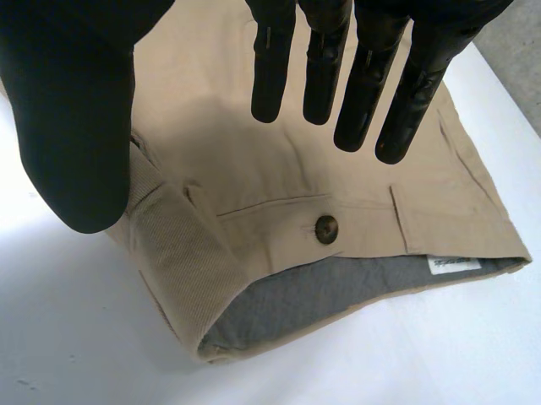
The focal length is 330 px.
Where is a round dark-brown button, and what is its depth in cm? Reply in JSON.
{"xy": [328, 229], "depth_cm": 22.8}
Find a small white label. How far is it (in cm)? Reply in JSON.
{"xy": [455, 264], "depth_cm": 28.2}
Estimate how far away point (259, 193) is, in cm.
21.4
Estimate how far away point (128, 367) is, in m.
0.145
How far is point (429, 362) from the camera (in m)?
0.230
